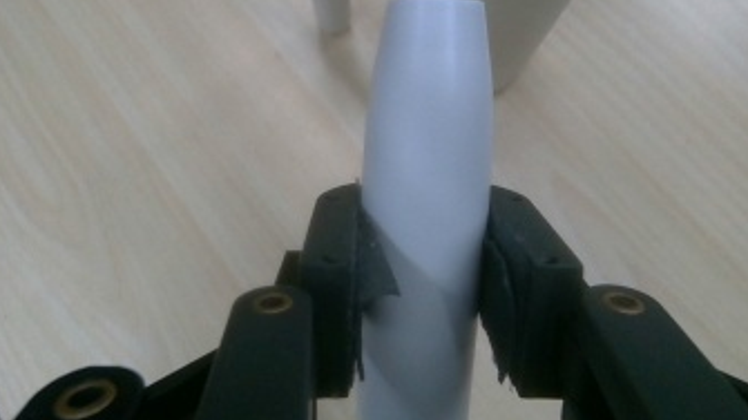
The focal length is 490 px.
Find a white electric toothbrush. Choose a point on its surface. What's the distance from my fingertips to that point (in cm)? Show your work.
Where the fingertips would meet: pixel (410, 218), depth ≈ 11.2 cm
White electric toothbrush: pixel (425, 146), depth ≈ 8.0 cm
Ahead = object depth − fingertip depth = 8.0 − 11.2 = -3.2 cm
Right of the fingertips ≈ 0.0 cm
Down from the fingertips ≈ -1.4 cm
Straight-line distance = √(ahead² + right² + down²) = √((-3.2)² + 0.0² + (-1.4)²) = 3.5 cm
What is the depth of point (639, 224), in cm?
22.6
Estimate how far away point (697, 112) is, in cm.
24.1
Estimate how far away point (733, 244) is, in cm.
22.5
